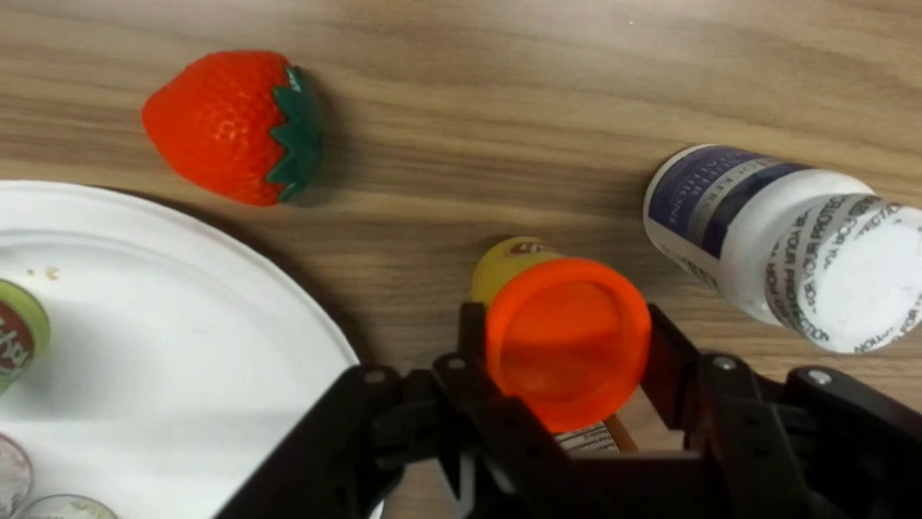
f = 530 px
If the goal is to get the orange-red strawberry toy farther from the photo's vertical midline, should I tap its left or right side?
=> right
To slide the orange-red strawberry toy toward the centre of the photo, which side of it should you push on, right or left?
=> left
